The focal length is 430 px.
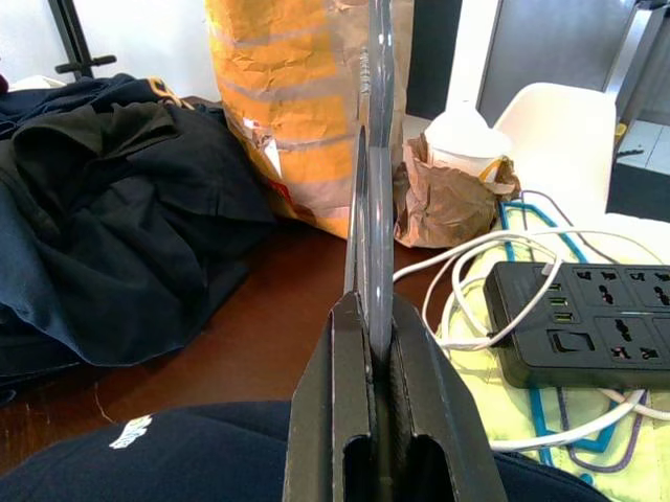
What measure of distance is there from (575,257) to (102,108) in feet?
1.588

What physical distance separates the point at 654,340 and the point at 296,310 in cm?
27.6

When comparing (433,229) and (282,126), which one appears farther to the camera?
(433,229)

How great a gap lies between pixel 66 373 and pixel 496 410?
332mm

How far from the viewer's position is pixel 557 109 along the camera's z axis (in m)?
0.956

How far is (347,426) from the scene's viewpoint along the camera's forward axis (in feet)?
0.211

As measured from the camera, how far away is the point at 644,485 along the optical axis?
0.242 metres

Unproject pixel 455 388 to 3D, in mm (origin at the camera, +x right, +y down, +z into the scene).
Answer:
(20, 25, 72)

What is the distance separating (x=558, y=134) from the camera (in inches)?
37.81

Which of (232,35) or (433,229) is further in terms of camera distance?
(433,229)

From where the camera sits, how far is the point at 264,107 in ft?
1.290

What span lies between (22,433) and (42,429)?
13 mm

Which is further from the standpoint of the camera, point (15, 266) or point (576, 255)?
point (576, 255)

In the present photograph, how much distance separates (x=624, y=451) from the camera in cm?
26.1

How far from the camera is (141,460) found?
202 mm

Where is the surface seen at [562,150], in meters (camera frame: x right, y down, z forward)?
(0.515, -0.213, 0.958)

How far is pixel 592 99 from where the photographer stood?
3.026 feet

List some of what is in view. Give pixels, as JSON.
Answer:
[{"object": "grey hanger", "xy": [376, 157]}]
